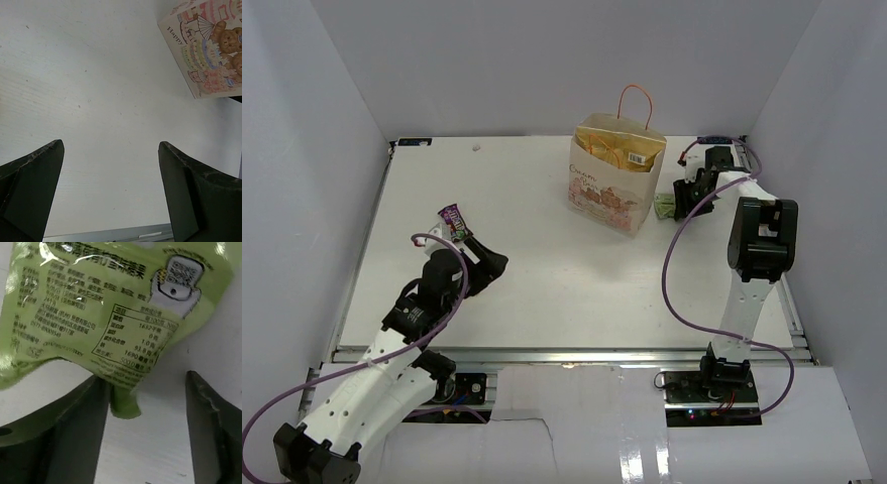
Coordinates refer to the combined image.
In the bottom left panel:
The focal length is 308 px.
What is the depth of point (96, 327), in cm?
11.3
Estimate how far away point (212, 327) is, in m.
0.137
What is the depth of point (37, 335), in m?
0.112
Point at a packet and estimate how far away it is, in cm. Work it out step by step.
Pixel: (105, 276)
Opposite edges: (10, 265), (215, 309)
Size in pixels = √((215 - 10)² + (309 - 265)²) = 210 px
Physical size ≈ 7.8 cm
Distance from the camera = focal length × physical size / size in pixels = 308 × 7.8 / 210 = 11.4 cm
